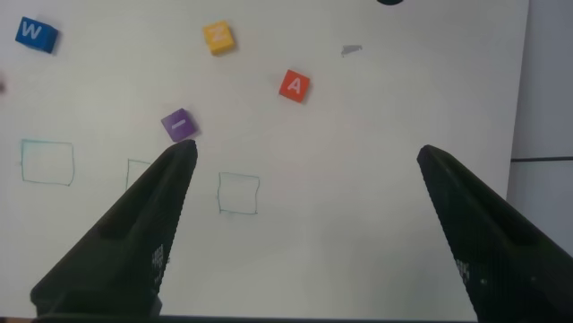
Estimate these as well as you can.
[request] How far does the block @ x=294, y=86 lie from the point of view of this shot?
[reply] Looks like 0.354 m.
[request] How far does point x=571, y=84 lie from the point of view of this shot?
[reply] Looks like 0.344 m.
[request] How far does point x=490, y=75 lie from the point of view of this shot?
[reply] Looks like 0.393 m.
